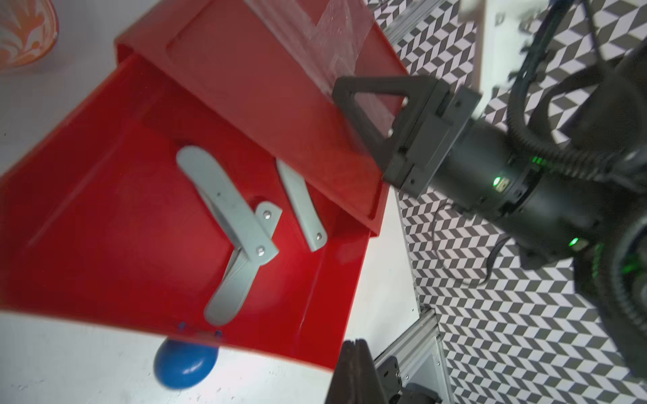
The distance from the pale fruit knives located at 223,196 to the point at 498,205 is 0.19 m.
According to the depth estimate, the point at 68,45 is 0.24 m from the camera.
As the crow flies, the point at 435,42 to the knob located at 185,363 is 0.70 m.
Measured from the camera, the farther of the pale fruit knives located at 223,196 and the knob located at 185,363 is the pale fruit knives.
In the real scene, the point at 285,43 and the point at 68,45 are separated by 0.26 m, point to point.
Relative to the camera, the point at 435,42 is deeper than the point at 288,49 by 0.38 m.
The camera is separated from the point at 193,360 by 0.13 m.
